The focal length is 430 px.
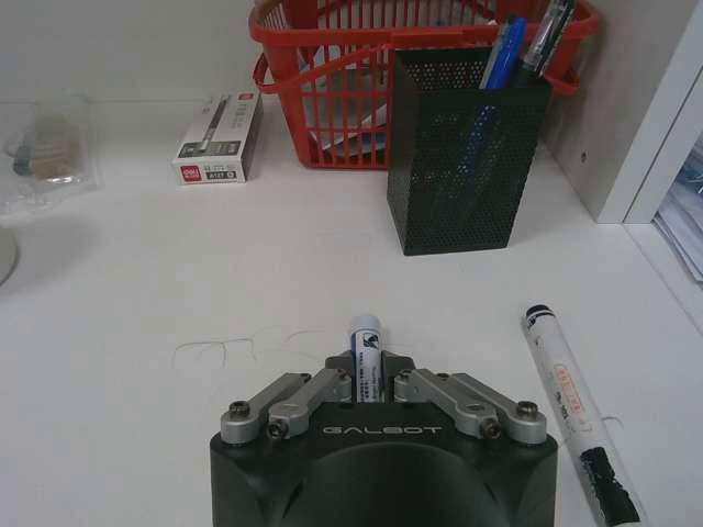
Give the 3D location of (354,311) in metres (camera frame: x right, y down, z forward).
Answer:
(0.005, 0.026, 0.256)

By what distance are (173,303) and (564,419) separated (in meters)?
0.222

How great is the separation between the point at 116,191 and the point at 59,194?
44mm

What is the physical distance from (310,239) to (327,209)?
0.038m

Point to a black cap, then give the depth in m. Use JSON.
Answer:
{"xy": [537, 310], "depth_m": 0.233}

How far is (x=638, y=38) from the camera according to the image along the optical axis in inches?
10.31

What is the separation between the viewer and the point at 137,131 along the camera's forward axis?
0.442 metres

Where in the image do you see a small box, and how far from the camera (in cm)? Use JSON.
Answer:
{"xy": [218, 136], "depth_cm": 37.7}

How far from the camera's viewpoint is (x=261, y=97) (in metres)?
0.489

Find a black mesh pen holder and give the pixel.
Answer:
(467, 154)

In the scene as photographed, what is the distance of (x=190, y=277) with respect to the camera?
280 millimetres

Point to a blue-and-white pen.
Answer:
[365, 339]

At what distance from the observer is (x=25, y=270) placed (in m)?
0.289

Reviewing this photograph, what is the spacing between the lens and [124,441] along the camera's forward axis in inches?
7.91

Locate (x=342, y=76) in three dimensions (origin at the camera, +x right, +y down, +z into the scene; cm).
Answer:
(-0.3, -13.4, 29.9)

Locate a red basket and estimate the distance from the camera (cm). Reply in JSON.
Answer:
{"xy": [437, 37], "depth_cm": 27.2}

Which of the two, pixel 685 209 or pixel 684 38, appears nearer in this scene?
pixel 684 38

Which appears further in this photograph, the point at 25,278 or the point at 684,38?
the point at 25,278

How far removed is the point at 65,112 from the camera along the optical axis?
454 mm

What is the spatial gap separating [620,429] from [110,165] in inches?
16.90

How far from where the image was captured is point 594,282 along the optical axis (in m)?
0.266

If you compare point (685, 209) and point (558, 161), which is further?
point (558, 161)
